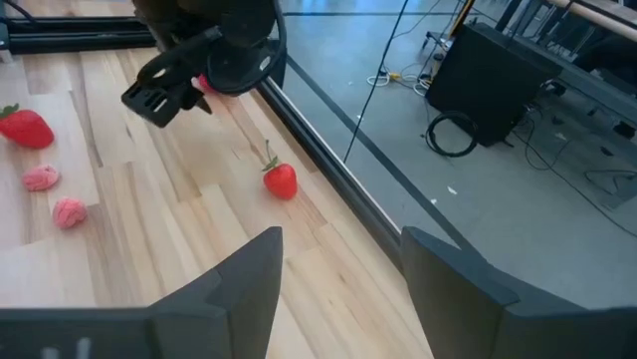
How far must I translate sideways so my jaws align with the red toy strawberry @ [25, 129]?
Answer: left: 0.323 metres
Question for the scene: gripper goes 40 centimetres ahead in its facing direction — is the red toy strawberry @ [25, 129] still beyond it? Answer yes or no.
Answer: no
